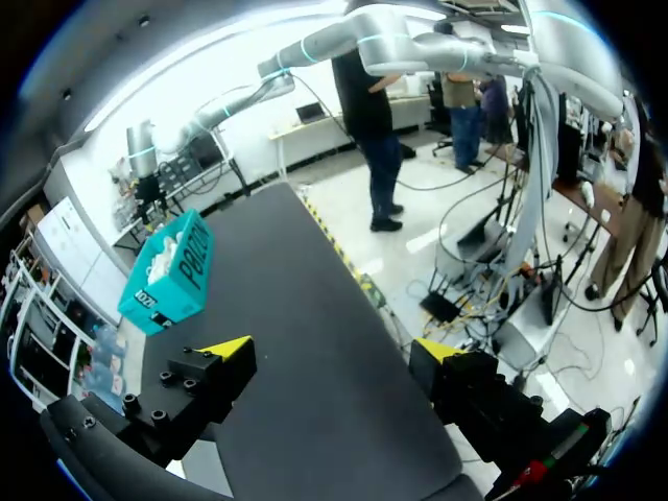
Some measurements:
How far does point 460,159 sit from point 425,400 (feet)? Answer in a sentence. The vector from point 425,400 to point 460,159 has a length of 8.7 feet.
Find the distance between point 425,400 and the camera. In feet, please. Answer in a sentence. In camera coordinates, point 425,400 has a depth of 0.9 feet.
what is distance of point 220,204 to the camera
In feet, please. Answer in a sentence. The camera's distance to point 220,204 comes out to 9.2 feet.
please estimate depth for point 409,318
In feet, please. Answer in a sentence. From the viewpoint of this photo, point 409,318 is 3.5 feet away.
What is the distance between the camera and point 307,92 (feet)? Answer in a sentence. From where the picture was taken, point 307,92 is about 8.2 feet away.
